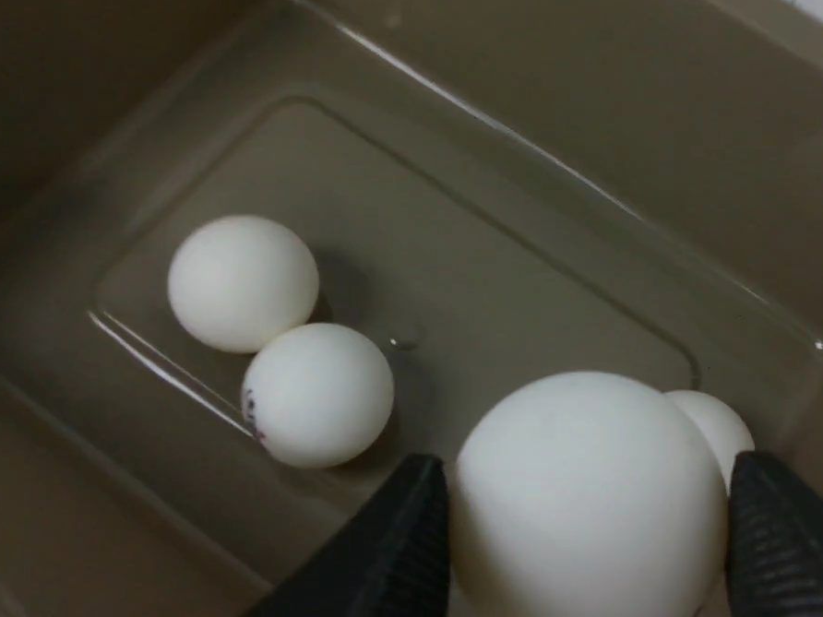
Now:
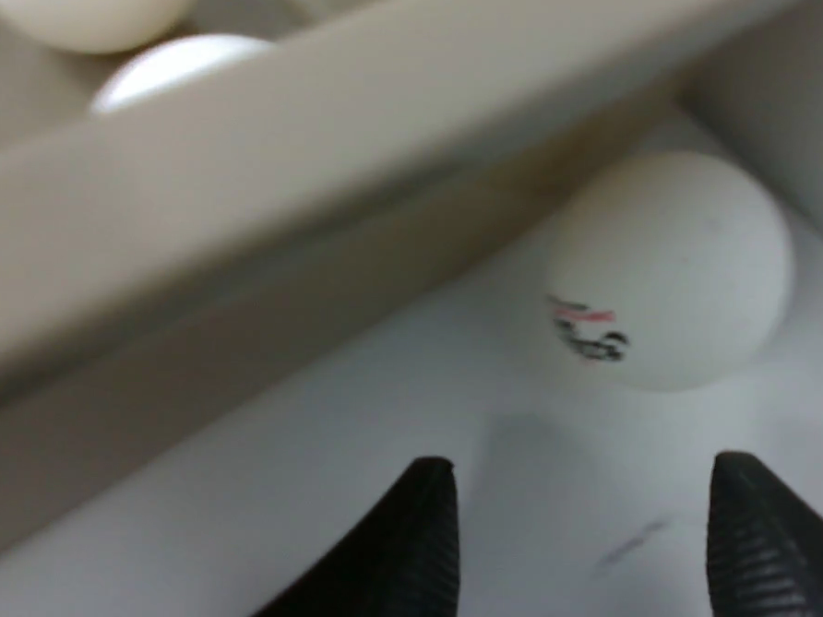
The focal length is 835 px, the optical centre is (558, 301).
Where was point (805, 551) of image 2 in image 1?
on the gripper
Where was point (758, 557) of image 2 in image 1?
on the gripper
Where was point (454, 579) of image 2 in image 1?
on the gripper
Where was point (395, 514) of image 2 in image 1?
on the gripper
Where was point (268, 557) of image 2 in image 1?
out of view
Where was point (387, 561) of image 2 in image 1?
on the gripper
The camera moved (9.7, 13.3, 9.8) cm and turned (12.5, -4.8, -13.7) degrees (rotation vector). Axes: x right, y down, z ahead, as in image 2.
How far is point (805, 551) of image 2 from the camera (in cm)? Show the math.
In image 1: it moves with the camera, so can't triangulate
Depth ≈ 8.7 cm
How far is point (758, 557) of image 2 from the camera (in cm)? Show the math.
In image 1: it moves with the camera, so can't triangulate
Depth ≈ 9.5 cm
